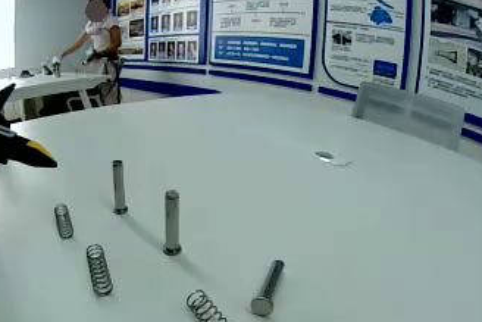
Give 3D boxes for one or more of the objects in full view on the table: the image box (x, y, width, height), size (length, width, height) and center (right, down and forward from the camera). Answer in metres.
- metal pin: [251, 260, 33, 56]; [0.050, 0.015, 0.016]; [0.023, 0.097, 0.224] m

